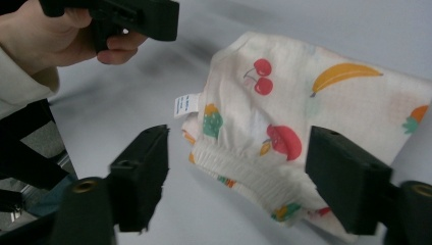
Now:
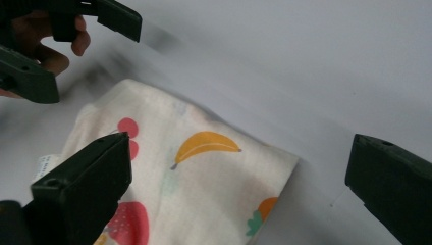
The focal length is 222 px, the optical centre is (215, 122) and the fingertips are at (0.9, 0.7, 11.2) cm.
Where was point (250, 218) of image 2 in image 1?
[404, 123]
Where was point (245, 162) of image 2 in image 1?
[388, 83]
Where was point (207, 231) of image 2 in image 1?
[360, 136]
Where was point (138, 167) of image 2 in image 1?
[275, 99]
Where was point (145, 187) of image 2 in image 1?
[287, 113]
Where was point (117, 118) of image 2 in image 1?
[252, 60]
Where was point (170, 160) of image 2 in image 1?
[308, 90]
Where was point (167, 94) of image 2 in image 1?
[294, 39]
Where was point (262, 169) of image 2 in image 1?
[407, 87]
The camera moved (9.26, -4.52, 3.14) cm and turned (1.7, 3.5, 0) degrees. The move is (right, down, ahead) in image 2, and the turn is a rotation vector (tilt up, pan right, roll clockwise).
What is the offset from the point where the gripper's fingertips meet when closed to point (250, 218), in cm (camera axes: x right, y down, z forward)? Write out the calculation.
Same point in image 1: (404, 123)
Lens distortion: small
Without the rotation = (404, 123) rotated by (-1.7, -3.5, 0) degrees = (382, 129)
Parallax in x = 382 - 250 = 132 px
Pixels from centre = 382 - 215 = 167 px
Depth = (focal length · move right - pixels from centre · move ahead) / parallax = (222 · 9.26 - 167 · 3.14) / 132 = (2055.72 - 524.38) / 132 = 1531.34 / 132 = 11.6 cm
Right of the camera = (x - centre x) · depth / focal length = (250 - 215) · 11.6 / 222 = 1.8 cm
Down from the camera = (y - centre y) · depth / focal length = (218 - 122) · 11.6 / 222 = 5.0 cm
From the fingertips = (right, down, depth) - fingertips = (1.8, 5.0, 11.6) - (0.9, 0.7, 11.2) = (0.9, 4.3, 0.4) cm
Is that point where the fingertips would close? no
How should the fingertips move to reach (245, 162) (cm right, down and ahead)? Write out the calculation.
Same point in image 1: (388, 83)
Lens distortion: small
Without the rotation = (388, 83) rotated by (-1.7, -3.5, 0) degrees = (366, 91)
Parallax in x = 366 - 245 = 121 px
Pixels from centre = 366 - 215 = 151 px
Depth = (focal length · move right - pixels from centre · move ahead) / parallax = (222 · 9.26 - 151 · 3.14) / 121 = (2055.72 - 474.14) / 121 = 1581.58 / 121 = 13.1 cm
Right of the camera = (x - centre x) · depth / focal length = (245 - 215) · 13.1 / 222 = 1.8 cm
Down from the camera = (y - centre y) · depth / focal length = (162 - 122) · 13.1 / 222 = 2.4 cm
From the fingertips = (right, down, depth) - fingertips = (1.8, 2.4, 13.1) - (0.9, 0.7, 11.2) = (0.9, 1.7, 1.9) cm
Is that point where the fingertips would close? no
